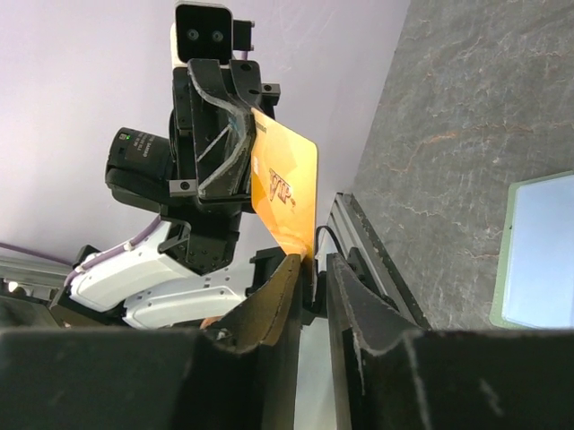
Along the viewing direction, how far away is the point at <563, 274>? 207 mm
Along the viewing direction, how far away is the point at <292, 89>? 684 mm
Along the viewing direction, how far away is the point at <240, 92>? 255 mm
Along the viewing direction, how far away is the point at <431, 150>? 421 mm
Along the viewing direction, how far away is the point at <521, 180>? 272 mm
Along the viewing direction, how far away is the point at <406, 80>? 536 mm
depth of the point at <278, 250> 489 mm
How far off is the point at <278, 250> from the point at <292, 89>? 330 mm
